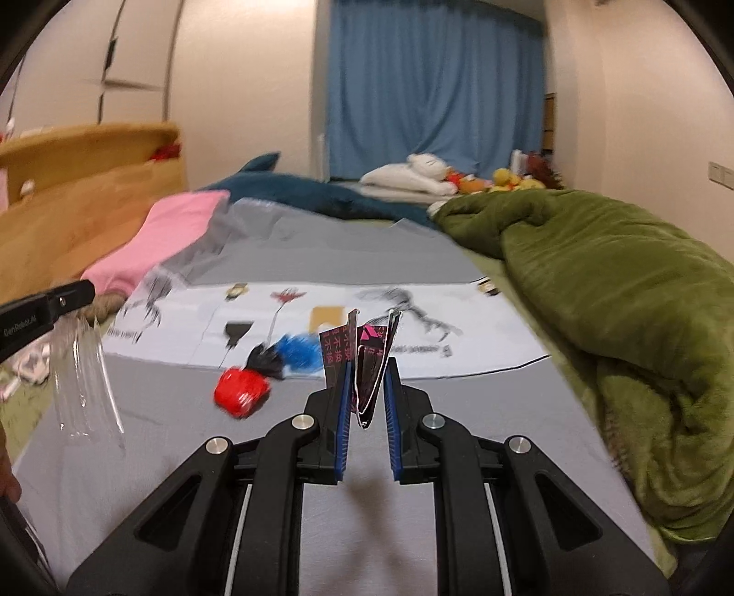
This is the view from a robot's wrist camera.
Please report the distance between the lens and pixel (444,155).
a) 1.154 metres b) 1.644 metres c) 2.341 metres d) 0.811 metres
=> b
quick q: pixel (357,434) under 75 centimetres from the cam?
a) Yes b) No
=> a
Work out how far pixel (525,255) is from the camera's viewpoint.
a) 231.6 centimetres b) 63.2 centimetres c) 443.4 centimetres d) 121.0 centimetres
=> b
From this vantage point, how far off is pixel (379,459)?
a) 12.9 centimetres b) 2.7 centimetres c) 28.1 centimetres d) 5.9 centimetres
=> c
